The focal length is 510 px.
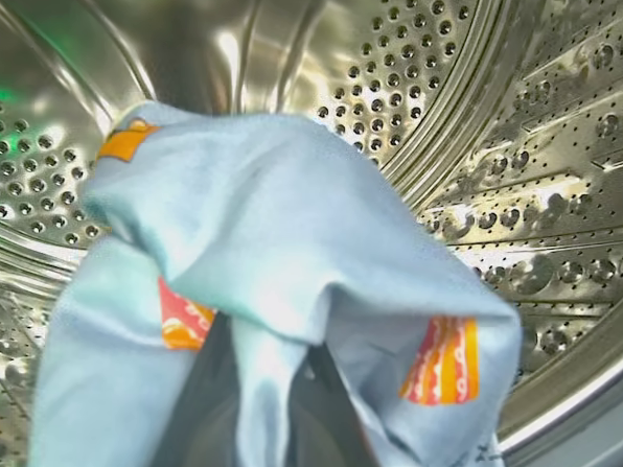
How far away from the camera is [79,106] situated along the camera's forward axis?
1.184 ft

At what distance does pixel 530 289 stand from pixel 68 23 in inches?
13.33

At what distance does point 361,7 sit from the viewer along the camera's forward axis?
373mm

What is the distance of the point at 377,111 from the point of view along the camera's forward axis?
0.413m

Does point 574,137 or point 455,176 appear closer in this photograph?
point 574,137

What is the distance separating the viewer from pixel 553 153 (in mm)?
348

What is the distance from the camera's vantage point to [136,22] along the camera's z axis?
32.7 centimetres

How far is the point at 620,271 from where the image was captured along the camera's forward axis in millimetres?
282

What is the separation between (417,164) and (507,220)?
9.4 cm

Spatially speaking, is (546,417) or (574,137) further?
(574,137)

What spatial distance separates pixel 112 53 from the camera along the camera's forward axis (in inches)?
13.29

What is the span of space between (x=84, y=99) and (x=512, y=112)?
1.012 ft

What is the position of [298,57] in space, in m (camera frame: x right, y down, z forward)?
(-0.010, -0.127, 0.376)

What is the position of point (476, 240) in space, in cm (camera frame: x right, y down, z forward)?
(11.5, 0.6, 37.5)

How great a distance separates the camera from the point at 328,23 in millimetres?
372

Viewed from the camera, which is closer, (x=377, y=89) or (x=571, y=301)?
(x=571, y=301)

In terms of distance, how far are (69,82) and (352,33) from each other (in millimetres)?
205

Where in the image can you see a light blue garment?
(280, 204)
